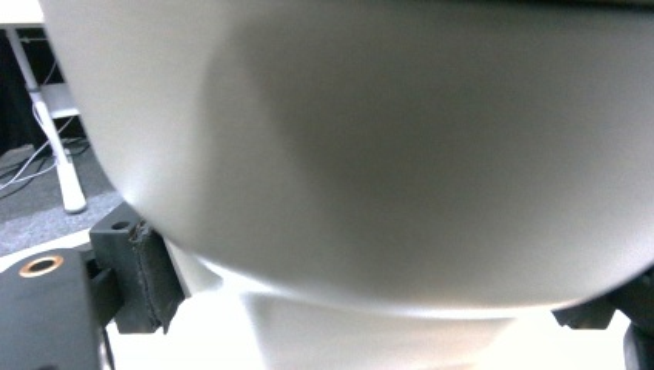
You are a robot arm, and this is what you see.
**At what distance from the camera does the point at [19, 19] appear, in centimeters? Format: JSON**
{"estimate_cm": 126.6}

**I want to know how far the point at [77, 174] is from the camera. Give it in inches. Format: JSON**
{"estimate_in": 62.0}

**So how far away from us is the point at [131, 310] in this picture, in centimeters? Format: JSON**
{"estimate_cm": 7.7}

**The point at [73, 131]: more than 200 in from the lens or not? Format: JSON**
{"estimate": false}

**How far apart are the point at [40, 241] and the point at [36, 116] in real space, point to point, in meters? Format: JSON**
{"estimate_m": 0.565}

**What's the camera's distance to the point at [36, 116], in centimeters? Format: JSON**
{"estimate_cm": 142.9}

